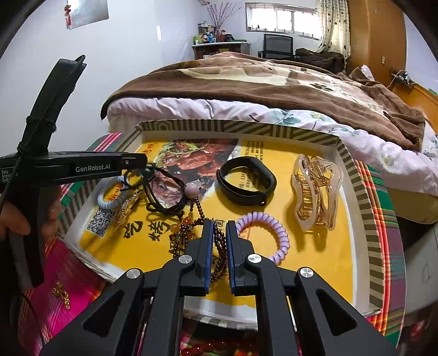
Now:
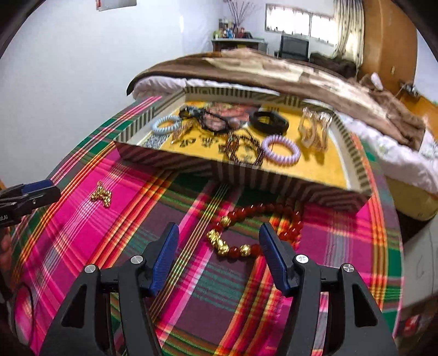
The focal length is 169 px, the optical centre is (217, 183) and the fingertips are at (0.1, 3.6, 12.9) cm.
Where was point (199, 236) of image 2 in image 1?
out of view
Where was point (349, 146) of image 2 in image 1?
[362, 200]
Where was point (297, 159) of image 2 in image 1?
[285, 255]
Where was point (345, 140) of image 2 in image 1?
[354, 186]
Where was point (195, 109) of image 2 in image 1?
[144, 166]
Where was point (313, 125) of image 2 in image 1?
[313, 187]
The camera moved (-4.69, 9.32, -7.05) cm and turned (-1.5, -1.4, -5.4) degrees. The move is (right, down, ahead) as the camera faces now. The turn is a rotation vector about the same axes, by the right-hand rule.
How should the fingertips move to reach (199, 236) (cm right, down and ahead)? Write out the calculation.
Match in image 1: out of view, so can't triangulate
Depth by eye ≈ 14.3 cm
Right of the camera ≈ -1.7 cm
Down from the camera ≈ 4.7 cm
Offset = (right, down, depth) − fingertips = (-1.7, 4.7, 14.3) − (0.1, 3.6, 12.9) = (-1.8, 1.1, 1.4) cm
Between the fingers? maybe
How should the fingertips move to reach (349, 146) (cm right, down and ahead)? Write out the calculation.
Match in image 1: (362, 200)
Lens distortion: too large to triangulate
Depth by eye ≈ 18.8 cm
Right of the camera ≈ 19.5 cm
Down from the camera ≈ -5.5 cm
Offset = (right, down, depth) − fingertips = (19.5, -5.5, 18.8) − (0.1, 3.6, 12.9) = (19.4, -9.1, 5.9) cm
Between the fingers? no
